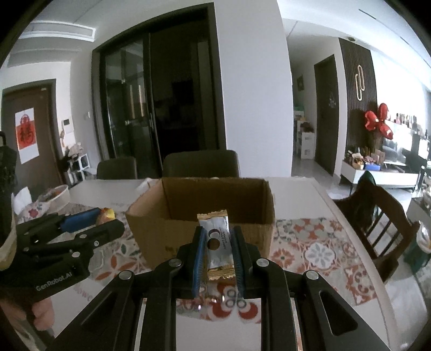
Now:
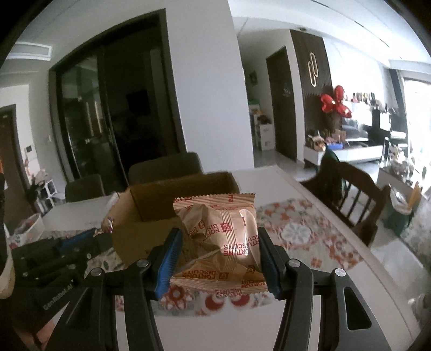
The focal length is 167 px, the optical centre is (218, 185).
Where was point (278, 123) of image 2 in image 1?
[320, 133]
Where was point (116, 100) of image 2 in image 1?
[161, 87]
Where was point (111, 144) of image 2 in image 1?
[151, 128]
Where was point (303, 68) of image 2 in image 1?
[350, 79]
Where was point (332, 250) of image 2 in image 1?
[350, 280]
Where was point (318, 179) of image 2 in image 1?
[351, 201]
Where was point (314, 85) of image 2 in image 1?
[360, 99]
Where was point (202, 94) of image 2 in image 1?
[248, 92]
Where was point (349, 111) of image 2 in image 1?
[391, 131]
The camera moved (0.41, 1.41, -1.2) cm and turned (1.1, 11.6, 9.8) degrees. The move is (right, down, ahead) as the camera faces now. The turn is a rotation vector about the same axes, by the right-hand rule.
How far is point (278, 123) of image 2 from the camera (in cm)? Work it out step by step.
In image 1: (320, 133)
Lens distortion: too large to triangulate
Depth by eye: about 310.2 cm
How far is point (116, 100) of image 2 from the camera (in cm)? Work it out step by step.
In image 1: (161, 87)
Lens distortion: too large to triangulate
Depth by eye: about 126.9 cm
